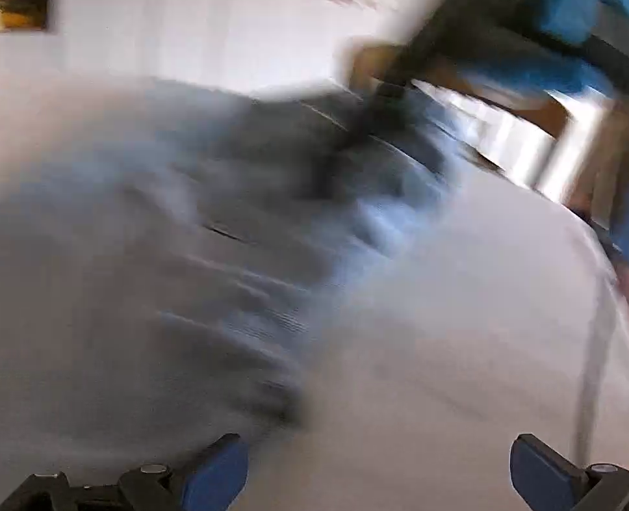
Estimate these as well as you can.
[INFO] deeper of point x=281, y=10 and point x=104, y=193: point x=281, y=10
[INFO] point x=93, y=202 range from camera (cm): 28
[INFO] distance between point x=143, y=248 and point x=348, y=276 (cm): 11
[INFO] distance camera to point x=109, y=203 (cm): 28
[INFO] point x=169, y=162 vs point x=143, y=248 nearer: point x=143, y=248
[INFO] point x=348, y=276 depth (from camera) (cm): 25
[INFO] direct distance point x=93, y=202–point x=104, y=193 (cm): 1
